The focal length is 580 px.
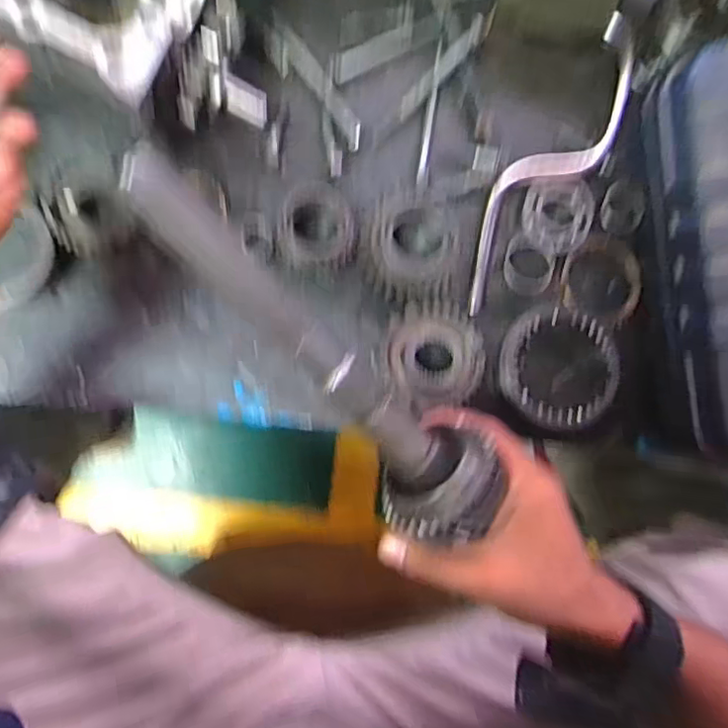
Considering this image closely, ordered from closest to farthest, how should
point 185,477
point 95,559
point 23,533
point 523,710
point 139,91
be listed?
point 139,91, point 523,710, point 23,533, point 95,559, point 185,477

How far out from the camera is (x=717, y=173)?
0.355 m

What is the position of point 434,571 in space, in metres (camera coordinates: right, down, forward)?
(0.037, 0.108, 0.303)

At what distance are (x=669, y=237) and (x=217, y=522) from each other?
92.0cm

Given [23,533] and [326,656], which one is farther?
[326,656]

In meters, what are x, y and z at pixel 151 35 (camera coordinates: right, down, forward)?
(-0.107, -0.166, 0.292)

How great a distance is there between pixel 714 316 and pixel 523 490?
164mm

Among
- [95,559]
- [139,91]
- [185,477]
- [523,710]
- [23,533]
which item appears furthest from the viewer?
[185,477]

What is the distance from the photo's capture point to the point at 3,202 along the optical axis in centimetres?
18.8

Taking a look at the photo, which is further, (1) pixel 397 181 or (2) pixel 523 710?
(1) pixel 397 181

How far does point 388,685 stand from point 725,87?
51.5 centimetres

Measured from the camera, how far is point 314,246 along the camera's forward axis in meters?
0.394

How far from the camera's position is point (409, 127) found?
41.0 centimetres

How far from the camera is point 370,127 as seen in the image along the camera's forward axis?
0.403m

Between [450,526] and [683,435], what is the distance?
200 mm

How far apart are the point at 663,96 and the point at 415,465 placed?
30.1cm

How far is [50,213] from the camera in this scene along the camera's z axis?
0.353 metres

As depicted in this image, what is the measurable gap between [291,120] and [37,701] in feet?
1.390

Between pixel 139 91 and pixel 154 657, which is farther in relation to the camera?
pixel 154 657

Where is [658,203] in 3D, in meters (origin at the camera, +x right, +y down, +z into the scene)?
(0.198, -0.108, 0.391)

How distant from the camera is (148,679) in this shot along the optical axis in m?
0.436

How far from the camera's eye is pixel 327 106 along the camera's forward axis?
40.2 cm

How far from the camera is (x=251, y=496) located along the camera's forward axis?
3.610ft
